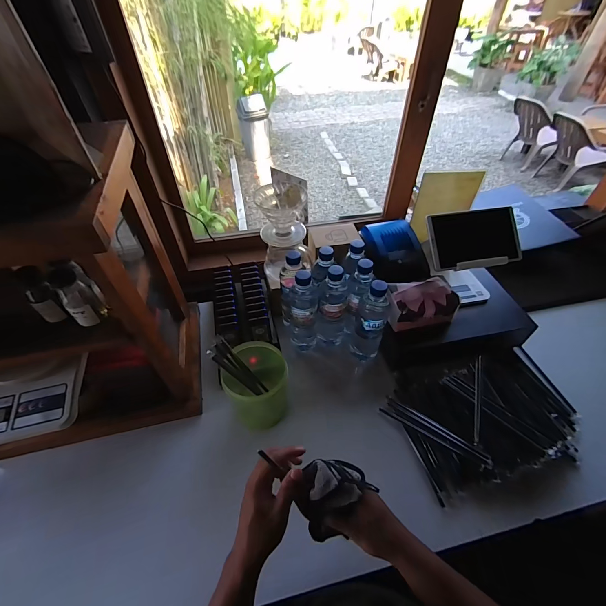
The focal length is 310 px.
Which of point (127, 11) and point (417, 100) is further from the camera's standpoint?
point (127, 11)

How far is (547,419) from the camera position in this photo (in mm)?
585

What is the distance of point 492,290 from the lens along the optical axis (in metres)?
0.725

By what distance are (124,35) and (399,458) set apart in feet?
3.006

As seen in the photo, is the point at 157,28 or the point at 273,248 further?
the point at 157,28

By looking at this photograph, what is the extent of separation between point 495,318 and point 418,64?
23.11 inches

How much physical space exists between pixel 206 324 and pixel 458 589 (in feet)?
2.348

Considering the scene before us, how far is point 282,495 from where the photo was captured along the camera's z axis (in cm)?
38.0

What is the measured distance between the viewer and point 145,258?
57.0cm

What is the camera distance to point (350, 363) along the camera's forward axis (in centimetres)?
71.6

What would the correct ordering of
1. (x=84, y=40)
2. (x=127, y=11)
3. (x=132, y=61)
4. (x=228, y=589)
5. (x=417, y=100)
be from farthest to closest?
(x=127, y=11)
(x=417, y=100)
(x=132, y=61)
(x=84, y=40)
(x=228, y=589)

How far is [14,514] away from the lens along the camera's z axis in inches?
20.29

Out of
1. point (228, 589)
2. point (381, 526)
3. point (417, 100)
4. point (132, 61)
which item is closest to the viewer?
point (228, 589)

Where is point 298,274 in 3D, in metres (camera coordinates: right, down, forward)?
(-0.009, -0.054, 0.604)

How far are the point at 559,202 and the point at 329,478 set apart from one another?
139.7cm

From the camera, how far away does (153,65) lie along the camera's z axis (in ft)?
7.172

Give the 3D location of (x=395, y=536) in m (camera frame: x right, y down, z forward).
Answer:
(0.119, 0.303, 0.385)

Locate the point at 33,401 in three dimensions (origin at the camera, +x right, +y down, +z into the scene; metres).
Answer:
(-0.404, 0.149, 0.456)

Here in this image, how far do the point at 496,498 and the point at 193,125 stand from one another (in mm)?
2876

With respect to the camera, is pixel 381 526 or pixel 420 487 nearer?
pixel 381 526

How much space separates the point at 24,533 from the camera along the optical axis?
19.84 inches

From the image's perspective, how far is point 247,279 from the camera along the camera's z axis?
757mm

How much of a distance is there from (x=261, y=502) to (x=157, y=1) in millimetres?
2807
